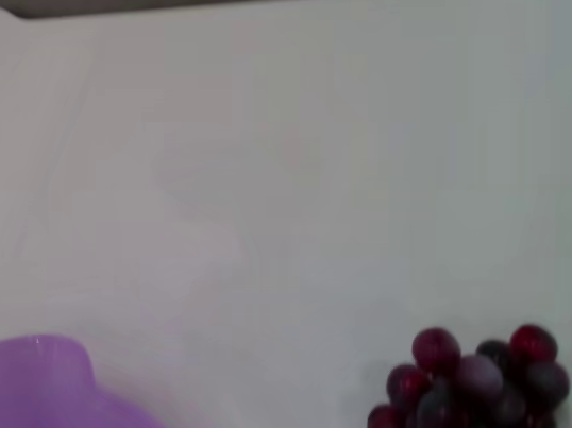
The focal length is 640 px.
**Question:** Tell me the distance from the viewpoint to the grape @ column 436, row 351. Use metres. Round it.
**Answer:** 0.26 metres

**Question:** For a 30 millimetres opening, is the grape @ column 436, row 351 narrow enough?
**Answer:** yes

